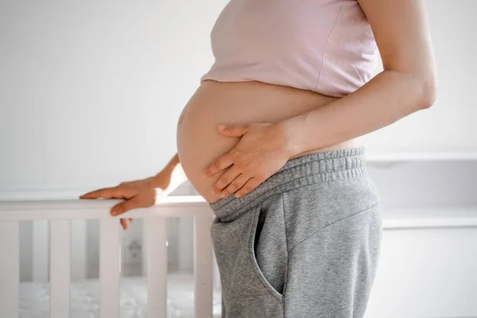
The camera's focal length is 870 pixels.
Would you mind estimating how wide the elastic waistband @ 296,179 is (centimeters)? Around 4.4 cm, I'd say.
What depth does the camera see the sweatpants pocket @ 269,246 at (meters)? It's about 1.457 m away.
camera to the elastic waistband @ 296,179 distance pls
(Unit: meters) Estimated at 1.467 m.
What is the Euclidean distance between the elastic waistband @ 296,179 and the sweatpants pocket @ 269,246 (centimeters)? Roughly 12.1 cm.
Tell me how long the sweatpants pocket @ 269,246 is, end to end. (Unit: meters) It's 0.165 m long.
